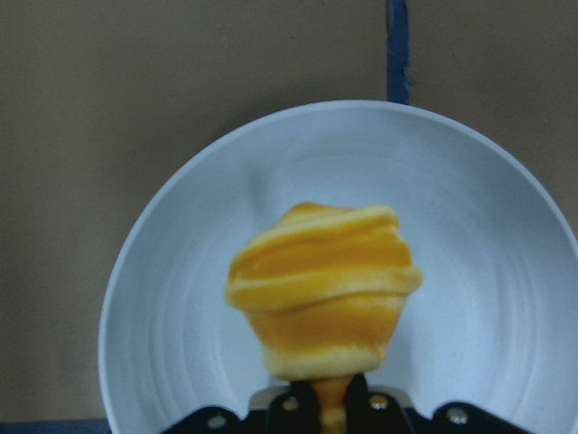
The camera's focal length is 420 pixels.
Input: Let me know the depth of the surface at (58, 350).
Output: Estimated at 190 mm.
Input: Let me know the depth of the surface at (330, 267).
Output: Estimated at 134 mm.
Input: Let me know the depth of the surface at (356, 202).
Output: Estimated at 187 mm.
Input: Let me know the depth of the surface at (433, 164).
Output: Estimated at 176 mm.
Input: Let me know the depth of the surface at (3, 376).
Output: Estimated at 190 mm.
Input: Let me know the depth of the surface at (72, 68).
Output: Estimated at 182 mm.
